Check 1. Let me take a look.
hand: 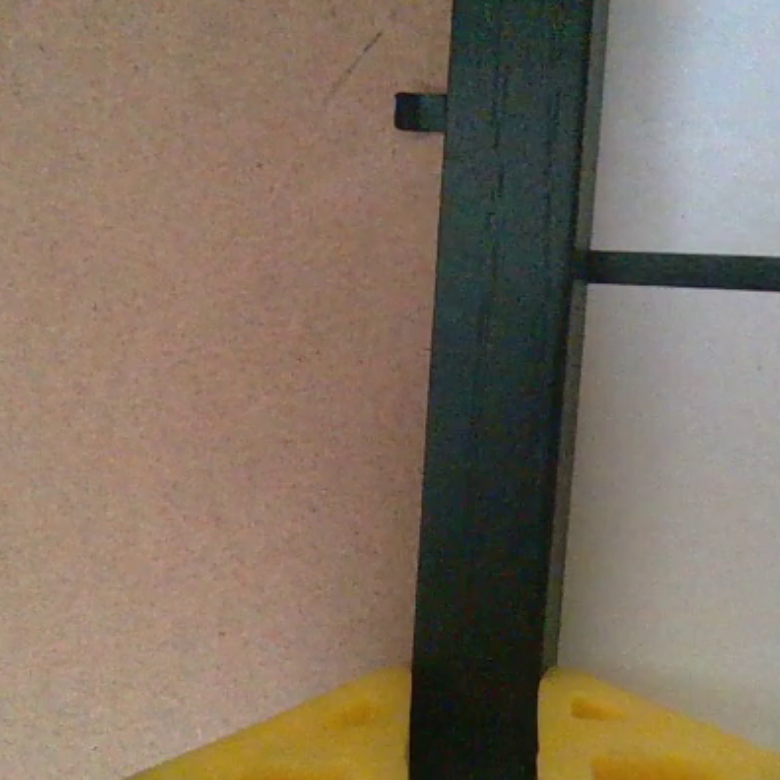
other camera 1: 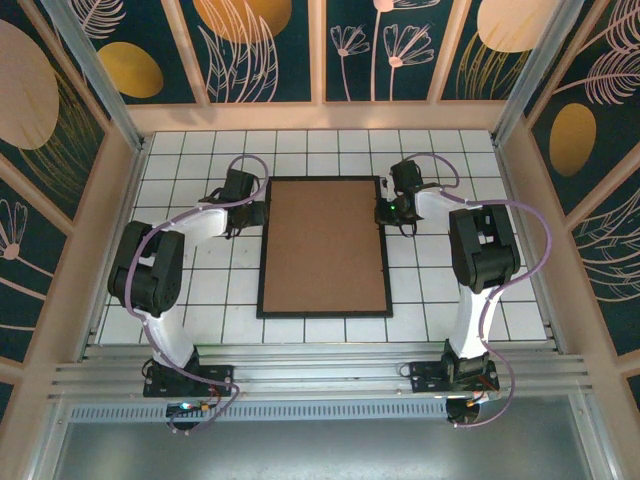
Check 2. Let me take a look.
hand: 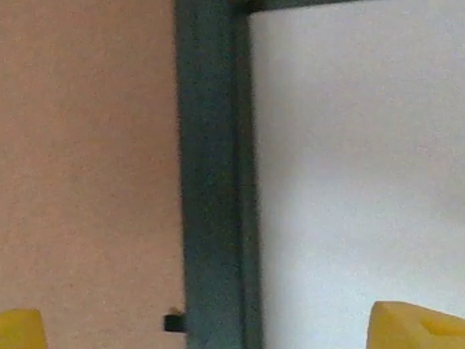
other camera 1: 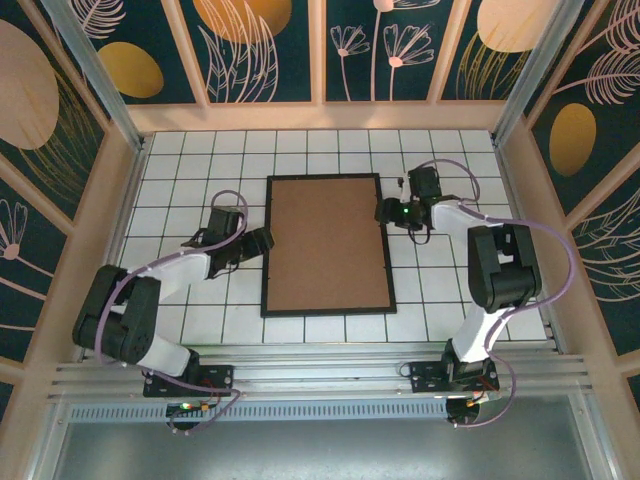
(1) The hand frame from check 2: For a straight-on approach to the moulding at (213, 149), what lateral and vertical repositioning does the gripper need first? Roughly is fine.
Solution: Right 0.00 meters / up 0.01 meters.
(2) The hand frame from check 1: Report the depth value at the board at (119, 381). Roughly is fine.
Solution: 0.11 meters.
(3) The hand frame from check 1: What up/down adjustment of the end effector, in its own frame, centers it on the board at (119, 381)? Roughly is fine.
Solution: Up 0.03 meters.
